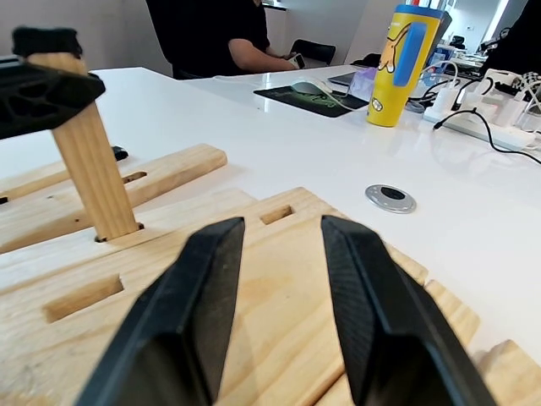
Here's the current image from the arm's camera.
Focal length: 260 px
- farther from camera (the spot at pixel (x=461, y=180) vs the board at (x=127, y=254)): the spot at pixel (x=461, y=180)
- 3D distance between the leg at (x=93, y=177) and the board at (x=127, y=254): 5.1 centimetres
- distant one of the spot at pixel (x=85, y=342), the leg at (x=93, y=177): the leg at (x=93, y=177)
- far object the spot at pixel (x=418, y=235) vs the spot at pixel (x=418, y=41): the spot at pixel (x=418, y=41)
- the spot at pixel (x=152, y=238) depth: 18.0 centimetres
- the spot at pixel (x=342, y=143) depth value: 44.2 centimetres
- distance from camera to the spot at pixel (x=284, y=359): 12.5 centimetres
